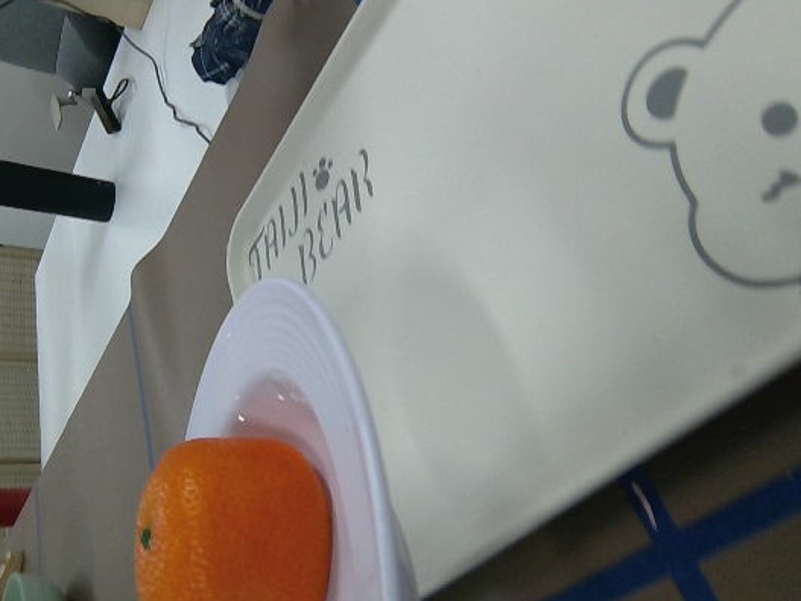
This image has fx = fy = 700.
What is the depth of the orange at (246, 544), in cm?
20.4
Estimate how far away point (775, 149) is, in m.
0.203
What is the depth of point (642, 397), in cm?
22.9
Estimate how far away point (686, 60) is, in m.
0.230
